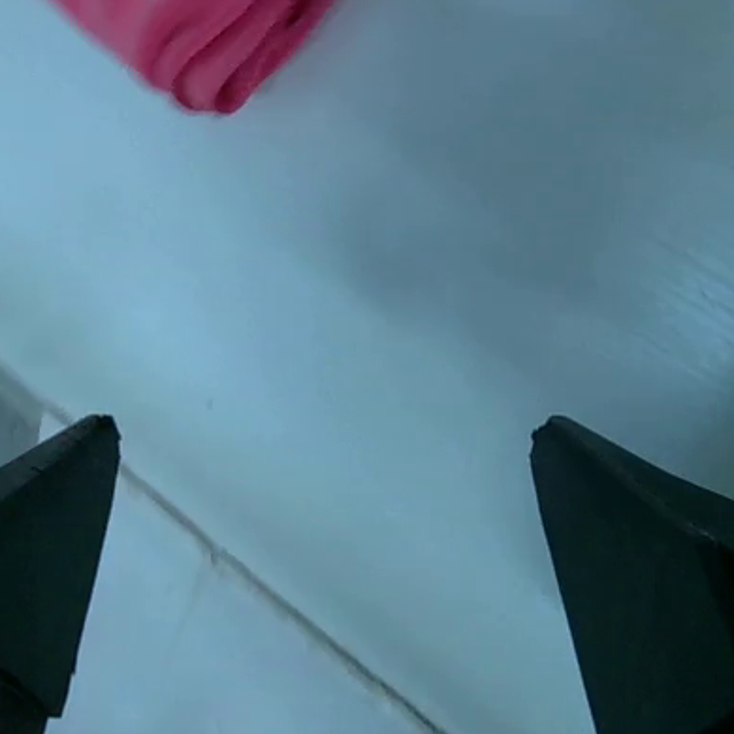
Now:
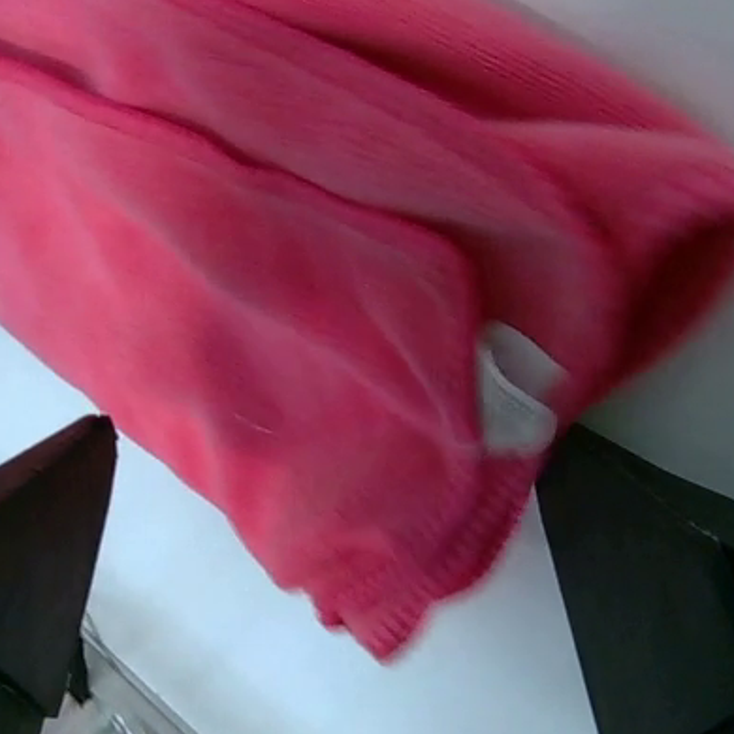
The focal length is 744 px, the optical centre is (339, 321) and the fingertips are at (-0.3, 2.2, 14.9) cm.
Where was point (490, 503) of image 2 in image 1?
out of view
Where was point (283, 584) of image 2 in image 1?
[140, 73]
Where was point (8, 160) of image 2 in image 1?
out of view
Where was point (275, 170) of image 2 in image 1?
out of view
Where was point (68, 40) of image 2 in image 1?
out of view
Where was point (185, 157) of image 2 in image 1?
out of view
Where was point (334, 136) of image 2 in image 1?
out of view
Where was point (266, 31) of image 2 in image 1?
out of view
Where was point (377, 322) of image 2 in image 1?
out of view
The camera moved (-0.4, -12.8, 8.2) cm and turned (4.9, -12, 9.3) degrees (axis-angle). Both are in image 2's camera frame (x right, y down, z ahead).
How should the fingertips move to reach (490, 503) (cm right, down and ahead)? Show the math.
Match in image 1: out of view, so can't triangulate
Estimated depth ≈ 14.3 cm
Right of the camera = (x - centre x) × depth / focal length = (490 - 339) × 14.3 / 744 = 2.9 cm
Down from the camera = (y - centre y) × depth / focal length = (503 - 321) × 14.3 / 744 = 3.5 cm
From the fingertips = (right, down, depth) - fingertips = (2.9, 3.5, 14.3) - (-0.3, 2.2, 14.9) = (3.2, 1.3, -0.6) cm
Between the fingers? maybe
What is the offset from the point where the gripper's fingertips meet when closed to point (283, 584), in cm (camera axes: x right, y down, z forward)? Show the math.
Match in image 1: (140, 73)
Lens distortion: small
Corrected for the turn = (140, 73) rotated by (-4.9, 12, -9.3) degrees = (272, 170)
Shift in y = 170 - 584 = -414 px
Pixels from centre = 170 - 321 = -151 px
Depth = (focal length × move down - pixels from centre × move ahead) / shift = (744 × (-12.8) - (-151) × 8.2) / (-414) = (-9523.2 - (-1238.2)) / (-414) = -8285 / (-414) = 20.0 cm
Right of the camera = (x - centre x) × depth / focal length = (283 - 339) × 20.0 / 744 = -1.5 cm
Down from the camera = (y - centre y) × depth / focal length = (584 - 321) × 20.0 / 744 = 7.1 cm
From the fingertips = (right, down, depth) - fingertips = (-1.5, 7.1, 20.0) - (-0.3, 2.2, 14.9) = (-1.2, 4.9, 5.1) cm
Between the fingers? no
